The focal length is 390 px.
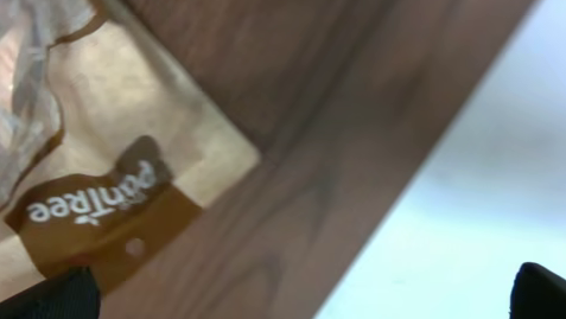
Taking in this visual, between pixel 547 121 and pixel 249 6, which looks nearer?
pixel 249 6

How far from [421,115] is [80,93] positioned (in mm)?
232

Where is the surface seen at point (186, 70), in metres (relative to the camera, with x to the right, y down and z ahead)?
(-0.047, -0.044, 0.189)

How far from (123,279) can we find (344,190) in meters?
0.176

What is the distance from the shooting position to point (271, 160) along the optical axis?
0.248 meters

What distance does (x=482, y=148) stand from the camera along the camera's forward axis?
0.288 meters

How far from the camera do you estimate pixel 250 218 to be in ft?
0.891

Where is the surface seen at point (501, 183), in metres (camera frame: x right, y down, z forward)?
(0.155, 0.017, 0.273)

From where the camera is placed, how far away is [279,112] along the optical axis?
22.9cm

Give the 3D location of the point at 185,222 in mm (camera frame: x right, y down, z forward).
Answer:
(-48, 31, 191)

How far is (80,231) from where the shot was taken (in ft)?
0.540

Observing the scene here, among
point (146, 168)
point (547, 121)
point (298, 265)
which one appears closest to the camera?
point (146, 168)

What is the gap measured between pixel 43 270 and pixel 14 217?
2.9 centimetres

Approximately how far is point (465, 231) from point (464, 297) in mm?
47

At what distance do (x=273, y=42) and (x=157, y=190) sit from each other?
0.095 meters

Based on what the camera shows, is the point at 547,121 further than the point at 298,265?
No

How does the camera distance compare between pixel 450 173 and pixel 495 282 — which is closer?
pixel 495 282

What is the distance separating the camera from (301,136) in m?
0.248

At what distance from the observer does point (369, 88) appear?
248mm

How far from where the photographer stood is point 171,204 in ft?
0.621

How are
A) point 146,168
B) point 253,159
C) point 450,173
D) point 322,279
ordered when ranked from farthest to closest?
point 322,279 > point 450,173 > point 253,159 > point 146,168

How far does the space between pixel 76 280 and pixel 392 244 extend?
29.3cm

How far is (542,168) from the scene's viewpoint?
0.831ft
